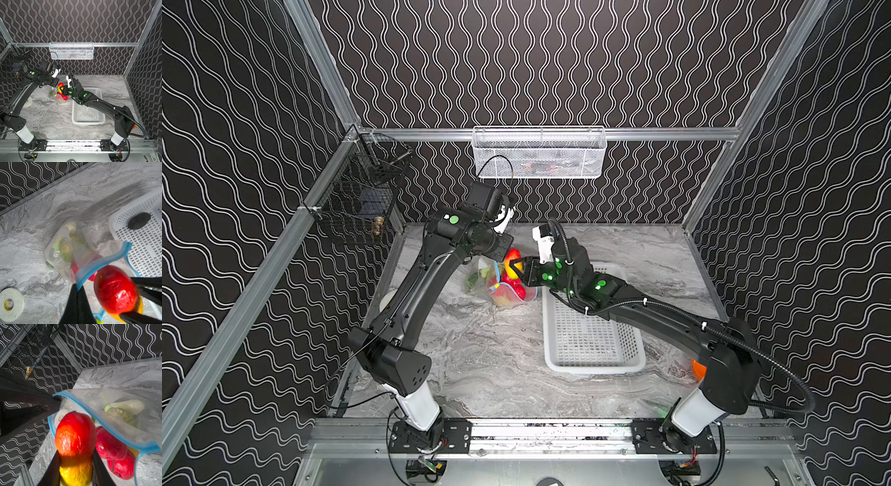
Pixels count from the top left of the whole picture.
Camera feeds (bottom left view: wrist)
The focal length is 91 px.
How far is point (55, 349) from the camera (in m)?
0.607
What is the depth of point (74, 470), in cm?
7.6
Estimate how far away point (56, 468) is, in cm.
6.8
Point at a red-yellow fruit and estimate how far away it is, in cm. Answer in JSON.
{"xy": [75, 433], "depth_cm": 8.1}
